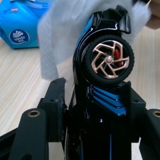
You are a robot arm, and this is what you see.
| the black-and-blue toy car located at (100, 67) distance from point (153, 42) | 25.5 cm |
| point (16, 28) distance from point (9, 140) | 22.7 cm |
| point (158, 33) distance from point (157, 75) | 11.6 cm |
